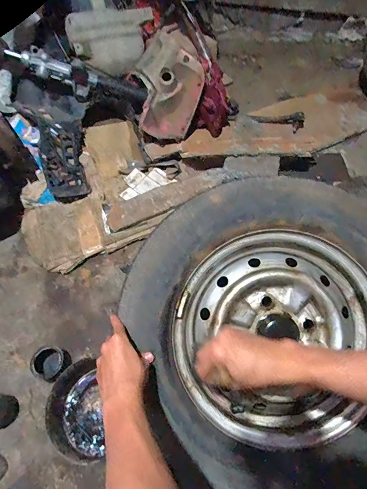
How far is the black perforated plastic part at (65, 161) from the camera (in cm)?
101.3
